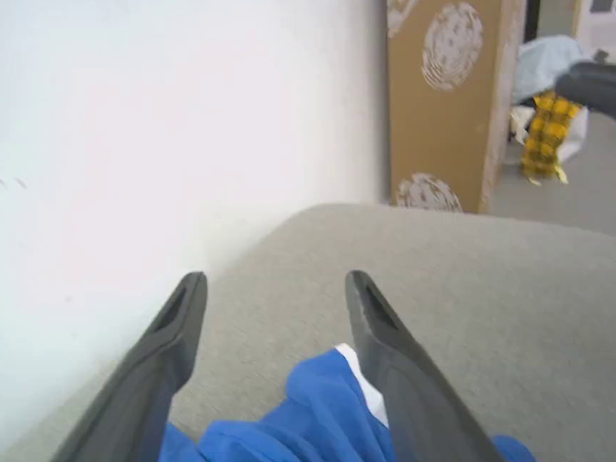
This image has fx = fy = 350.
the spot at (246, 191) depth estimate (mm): 609
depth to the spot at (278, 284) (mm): 420
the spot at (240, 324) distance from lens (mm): 371
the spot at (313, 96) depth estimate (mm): 711
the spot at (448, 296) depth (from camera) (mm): 358
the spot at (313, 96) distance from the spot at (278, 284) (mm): 445
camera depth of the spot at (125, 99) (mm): 416
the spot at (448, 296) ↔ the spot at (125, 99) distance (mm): 429
